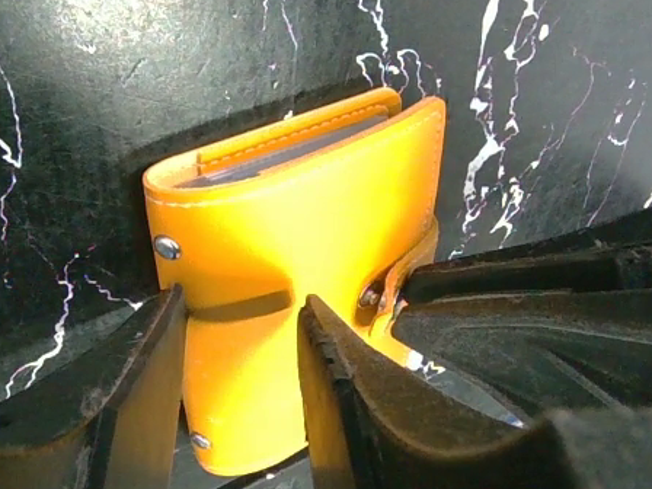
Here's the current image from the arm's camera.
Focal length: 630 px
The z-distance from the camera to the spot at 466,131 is 20 cm.
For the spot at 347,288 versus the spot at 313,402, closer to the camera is the spot at 313,402.
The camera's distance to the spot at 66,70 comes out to 11 cm.
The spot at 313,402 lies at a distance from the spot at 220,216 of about 4 cm.
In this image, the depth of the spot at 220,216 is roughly 13 cm.
